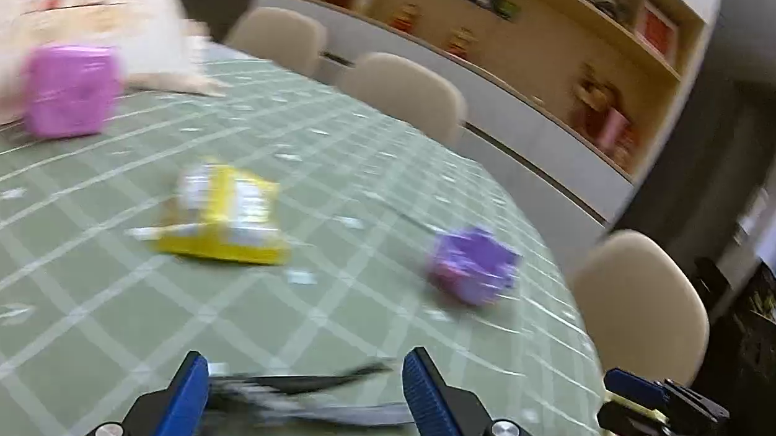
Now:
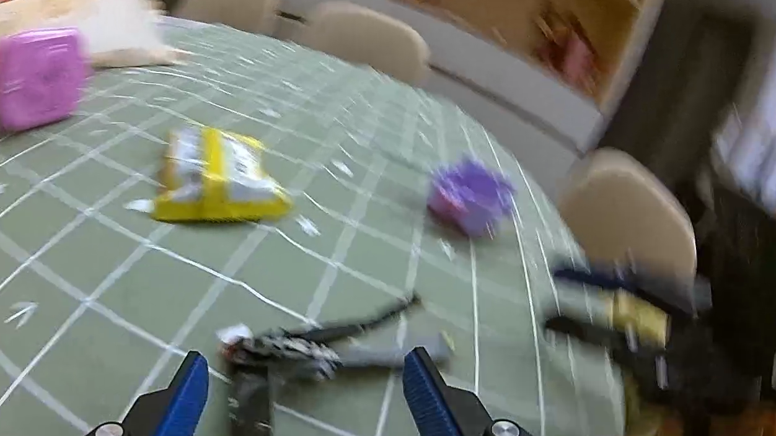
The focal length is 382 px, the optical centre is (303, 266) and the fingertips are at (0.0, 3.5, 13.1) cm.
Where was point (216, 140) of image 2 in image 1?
[225, 181]
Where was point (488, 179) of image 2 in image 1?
[495, 249]
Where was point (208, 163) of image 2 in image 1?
[213, 201]
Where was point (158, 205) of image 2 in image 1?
[160, 234]
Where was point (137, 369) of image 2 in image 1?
[111, 386]
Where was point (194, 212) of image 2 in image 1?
[190, 248]
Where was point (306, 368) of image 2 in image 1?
[265, 415]
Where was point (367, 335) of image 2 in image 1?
[333, 393]
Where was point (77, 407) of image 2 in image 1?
[55, 410]
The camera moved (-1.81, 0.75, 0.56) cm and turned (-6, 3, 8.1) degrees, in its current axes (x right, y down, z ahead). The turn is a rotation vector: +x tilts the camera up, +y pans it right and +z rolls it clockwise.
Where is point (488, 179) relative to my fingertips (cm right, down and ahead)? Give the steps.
Match in image 1: (495, 249)
Lens distortion: too large to triangulate
Depth by eye ≈ 29.5 cm
Right of the camera ≈ 15.9 cm
Down from the camera ≈ -7.5 cm
From the fingertips = (right, down, depth) - fingertips = (15.9, -7.5, 29.5) - (0.0, 3.5, 13.1) = (15.9, -11.0, 16.4) cm
Would closing now pinch that exact spot? no
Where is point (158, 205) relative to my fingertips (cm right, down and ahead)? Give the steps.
Match in image 1: (160, 234)
Lens distortion: small
Corrected for the turn = (160, 234) rotated by (6, -3, -8.1) degrees = (129, 215)
Shift in x = 129 - 158 = -29 px
Pixels from centre = 129 - 303 = -174 px
Depth = (focal length * move right - pixels from centre * move ahead) / shift = (382 * (-1.81) - (-174) * 0.56) / (-29) = (-691.42 - (-97.44)) / (-29) = -593.98 / (-29) = 20.5 cm
Right of the camera ≈ -8.3 cm
Down from the camera ≈ -3.5 cm
From the fingertips = (right, down, depth) - fingertips = (-8.3, -3.5, 20.5) - (0.0, 3.5, 13.1) = (-8.3, -7.0, 7.4) cm
Would closing now pinch that exact spot? no
